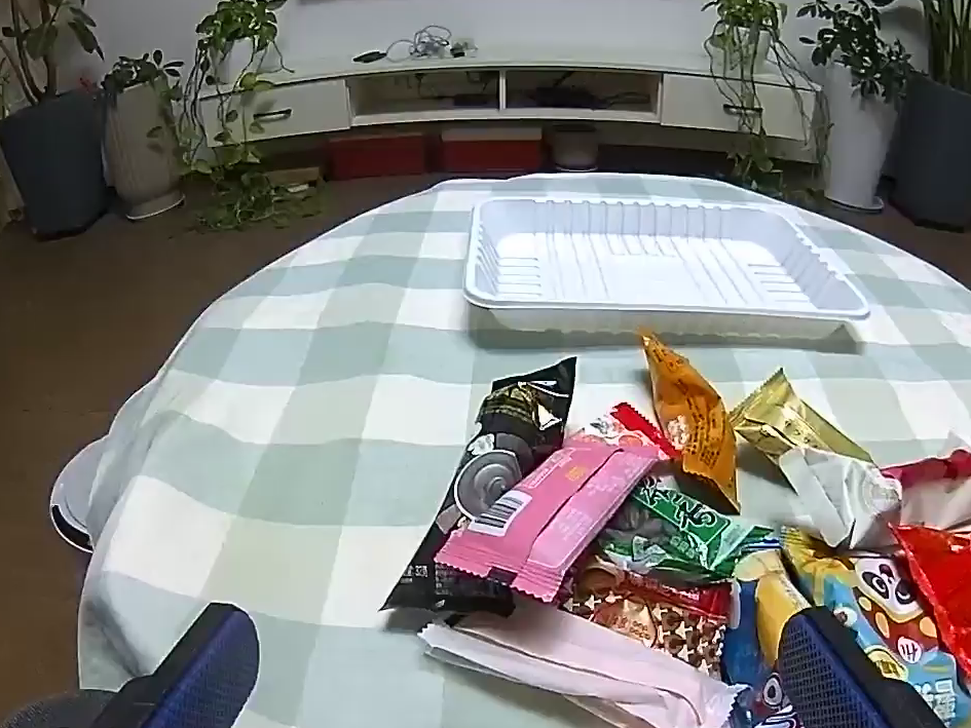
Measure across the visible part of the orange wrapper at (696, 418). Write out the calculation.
Actual size ≈ 3.7 cm
Endpoints: (664, 433), (725, 407)
Apparent size = √((725 - 664)² + (433 - 407)²) = 66 px
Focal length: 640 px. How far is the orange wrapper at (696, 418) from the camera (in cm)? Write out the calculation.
Distance from the camera = focal length · actual size / apparent size = 640 · 3.7 / 66 = 35.9 cm
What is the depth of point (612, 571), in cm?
25.4
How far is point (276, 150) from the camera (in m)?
2.215
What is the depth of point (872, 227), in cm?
206.6
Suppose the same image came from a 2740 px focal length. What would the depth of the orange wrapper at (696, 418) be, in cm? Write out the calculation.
Distance from the camera = focal length · actual size / apparent size = 2740 · 3.7 / 66 = 153.6 cm
